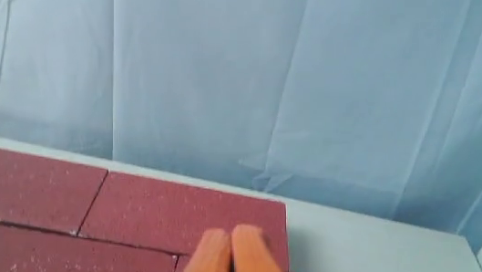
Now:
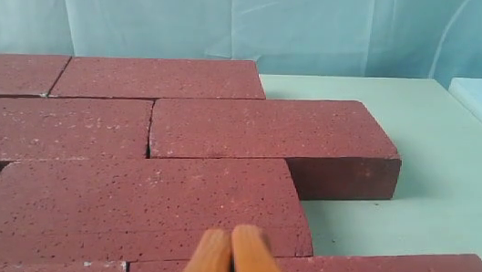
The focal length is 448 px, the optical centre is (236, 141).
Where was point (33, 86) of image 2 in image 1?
[65, 216]
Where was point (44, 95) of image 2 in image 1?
[74, 233]
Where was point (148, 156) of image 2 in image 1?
out of view
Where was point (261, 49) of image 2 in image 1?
[296, 170]
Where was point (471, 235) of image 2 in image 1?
out of view
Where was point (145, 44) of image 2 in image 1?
[182, 145]
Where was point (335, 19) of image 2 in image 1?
[375, 158]
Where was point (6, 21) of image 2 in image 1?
[53, 102]
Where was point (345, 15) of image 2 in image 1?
[386, 156]
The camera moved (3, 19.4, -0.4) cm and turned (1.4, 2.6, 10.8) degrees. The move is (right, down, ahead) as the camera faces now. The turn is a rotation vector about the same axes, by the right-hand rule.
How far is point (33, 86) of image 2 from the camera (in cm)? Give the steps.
Same point in image 1: (65, 216)
Lens distortion: small
Without the rotation = (65, 216) rotated by (-1.4, -2.6, -10.8) degrees = (59, 262)
Parallax in y = 262 − 86 = 176 px
Pixels from centre = 262 − 141 = 121 px
Depth = (focal length × move down − pixels from centre × move ahead) / parallax = (448 × 19.4 − 121 × (-0.4)) / 176 = (8691.2 − (-48.4)) / 176 = 8739.6 / 176 = 49.7 cm
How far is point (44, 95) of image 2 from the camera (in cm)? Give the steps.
Same point in image 1: (74, 233)
Lens distortion: small
Without the rotation = (74, 233) rotated by (-1.4, -2.6, -10.8) degrees = (71, 277)
Parallax in y = 277 − 95 = 182 px
Pixels from centre = 277 − 141 = 136 px
Depth = (focal length × move down − pixels from centre × move ahead) / parallax = (448 × 19.4 − 136 × (-0.4)) / 182 = (8691.2 − (-54.4)) / 182 = 8745.6 / 182 = 48.1 cm
